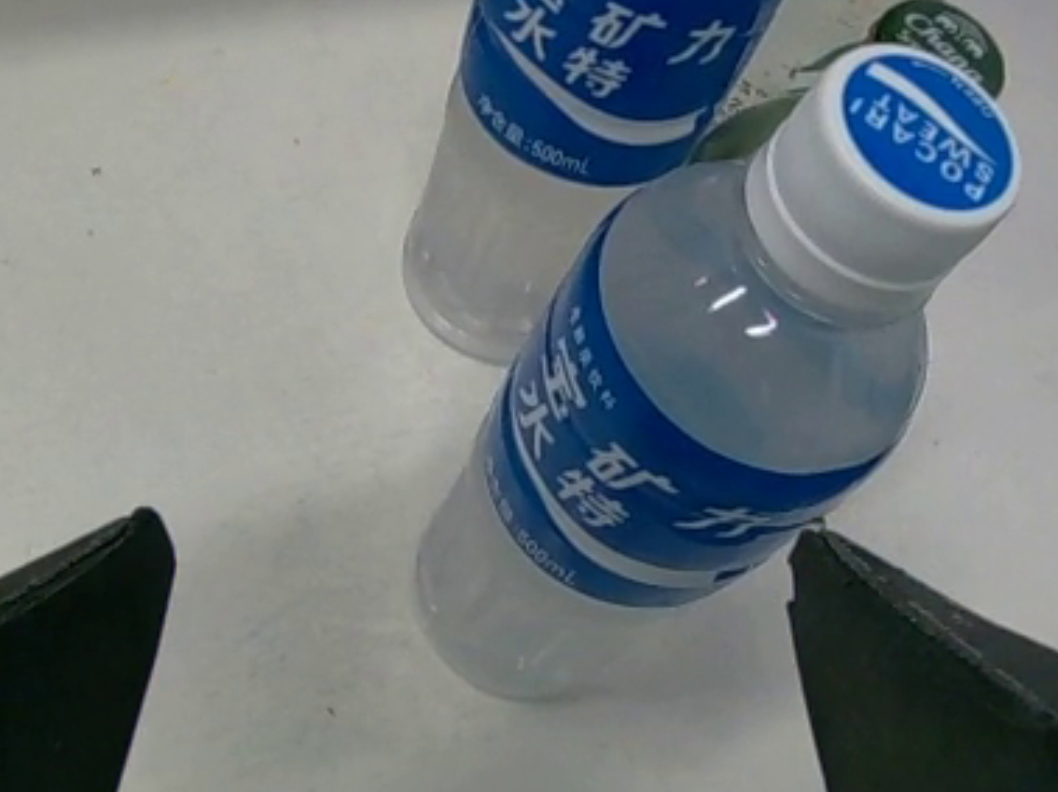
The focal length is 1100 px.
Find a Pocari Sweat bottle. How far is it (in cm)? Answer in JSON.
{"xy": [720, 370], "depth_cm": 16.0}
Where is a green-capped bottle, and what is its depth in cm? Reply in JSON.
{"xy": [930, 26], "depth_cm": 21.0}
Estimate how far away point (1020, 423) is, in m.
0.391
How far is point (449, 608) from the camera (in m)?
0.277
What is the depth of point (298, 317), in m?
0.336
